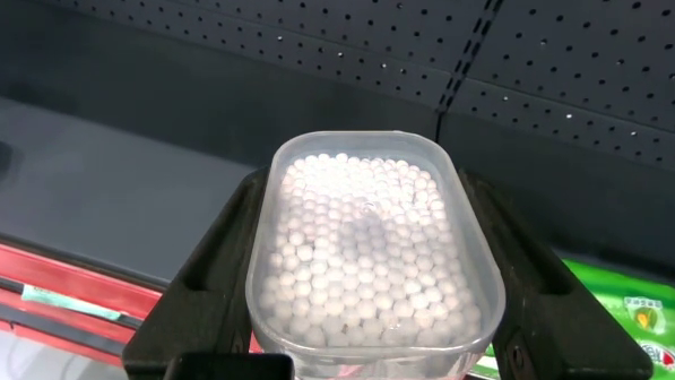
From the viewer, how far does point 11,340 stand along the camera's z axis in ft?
3.55

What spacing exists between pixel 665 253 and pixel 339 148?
443mm

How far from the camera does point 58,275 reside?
0.32 metres

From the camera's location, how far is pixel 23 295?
650 millimetres

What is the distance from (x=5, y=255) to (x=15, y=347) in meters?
1.09

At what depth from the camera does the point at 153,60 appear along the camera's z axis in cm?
44.9

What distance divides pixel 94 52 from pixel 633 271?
65.2 centimetres

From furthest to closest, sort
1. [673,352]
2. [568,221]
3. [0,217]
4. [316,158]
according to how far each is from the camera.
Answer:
[568,221], [0,217], [673,352], [316,158]

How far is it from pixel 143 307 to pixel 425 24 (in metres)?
0.39

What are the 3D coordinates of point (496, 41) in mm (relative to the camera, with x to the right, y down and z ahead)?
(169, -157, 393)

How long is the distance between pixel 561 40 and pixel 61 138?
20.42 inches

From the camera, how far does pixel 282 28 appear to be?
43.3 cm

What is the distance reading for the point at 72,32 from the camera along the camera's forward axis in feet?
1.51

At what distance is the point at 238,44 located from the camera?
46.4 cm

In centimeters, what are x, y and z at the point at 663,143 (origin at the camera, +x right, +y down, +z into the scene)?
(38.5, -5.6, 43.7)

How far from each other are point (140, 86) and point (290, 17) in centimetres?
18.9

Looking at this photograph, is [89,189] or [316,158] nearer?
[316,158]

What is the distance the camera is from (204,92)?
428 millimetres

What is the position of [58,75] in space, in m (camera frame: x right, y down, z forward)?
(-0.322, -0.132, 0.419)

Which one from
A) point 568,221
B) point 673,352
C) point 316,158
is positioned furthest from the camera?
point 568,221

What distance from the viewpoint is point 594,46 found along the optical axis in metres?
0.38

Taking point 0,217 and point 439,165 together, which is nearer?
point 439,165

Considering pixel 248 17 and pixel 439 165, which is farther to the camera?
pixel 248 17
